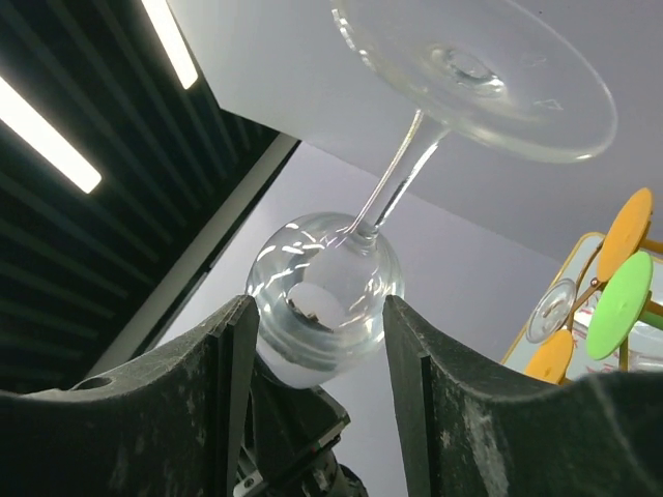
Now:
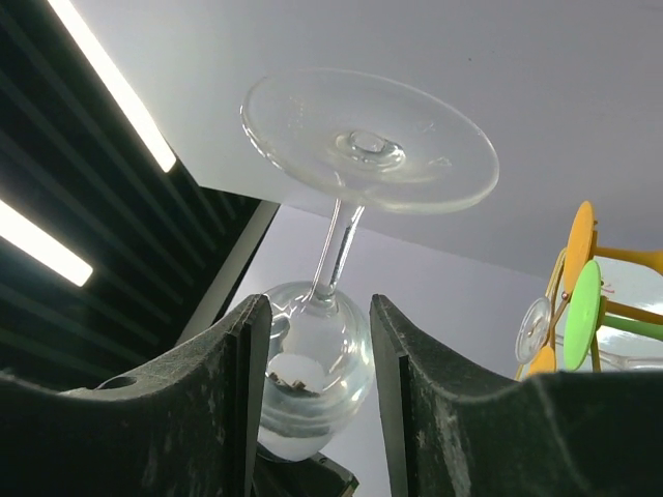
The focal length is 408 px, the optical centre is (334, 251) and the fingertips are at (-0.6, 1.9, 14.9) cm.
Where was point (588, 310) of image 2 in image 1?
[627, 301]
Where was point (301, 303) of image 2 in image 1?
[342, 235]
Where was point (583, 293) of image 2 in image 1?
[624, 284]
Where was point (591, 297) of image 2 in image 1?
[634, 290]
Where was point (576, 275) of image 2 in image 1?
[616, 265]
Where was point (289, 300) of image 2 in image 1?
[328, 231]
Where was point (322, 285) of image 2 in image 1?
[365, 222]
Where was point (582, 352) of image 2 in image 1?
[614, 343]
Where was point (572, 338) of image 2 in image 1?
[600, 326]
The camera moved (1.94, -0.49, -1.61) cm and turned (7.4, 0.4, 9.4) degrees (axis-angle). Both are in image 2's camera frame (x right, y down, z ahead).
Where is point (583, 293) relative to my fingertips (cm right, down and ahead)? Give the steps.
Same point in image 1: (624, 284)
Lens distortion: small
With the camera's turn undone = (624, 284) rotated by (-7.4, -0.4, -9.4) degrees = (629, 289)
Parallax in x = 629 - 583 = 46 px
Pixels from centre = 629 - 334 = 295 px
Depth = (focal length * move right - pixels from centre * move ahead) / parallax = (408 * 1.94 - 295 * (-1.61)) / 46 = (791.52 - (-474.95)) / 46 = 1266.47 / 46 = 27.5 cm
Right of the camera: about 17.0 cm
Down from the camera: about 2.9 cm
From the fingertips = (right, down, depth) - fingertips = (17.0, 2.9, 27.5) - (-0.6, 1.9, 14.9) = (17.6, 1.0, 12.6) cm
Between the fingers? no
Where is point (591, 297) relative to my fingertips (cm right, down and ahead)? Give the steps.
Same point in image 1: (634, 290)
Lens distortion: small
With the camera's turn undone = (634, 290) rotated by (-7.4, -0.4, -9.4) degrees = (640, 293)
Parallax in x = 640 - 591 = 49 px
Pixels from centre = 640 - 334 = 306 px
Depth = (focal length * move right - pixels from centre * move ahead) / parallax = (408 * 1.94 - 306 * (-1.61)) / 49 = (791.52 - (-492.66)) / 49 = 1284.18 / 49 = 26.2 cm
Right of the camera: about 16.7 cm
Down from the camera: about 3.0 cm
From the fingertips = (right, down, depth) - fingertips = (16.7, 3.0, 26.2) - (-0.6, 1.9, 14.9) = (17.3, 1.1, 11.3) cm
Between the fingers? no
